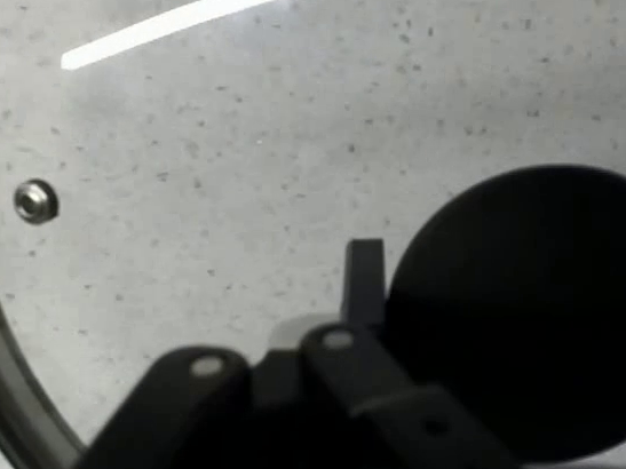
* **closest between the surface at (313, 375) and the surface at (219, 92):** the surface at (313, 375)
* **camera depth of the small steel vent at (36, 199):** 29.4 centimetres
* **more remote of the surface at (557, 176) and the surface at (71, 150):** the surface at (71, 150)
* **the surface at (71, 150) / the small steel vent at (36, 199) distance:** 2.3 centimetres
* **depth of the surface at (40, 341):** 31.9 centimetres
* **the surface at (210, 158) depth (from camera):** 28.2 centimetres
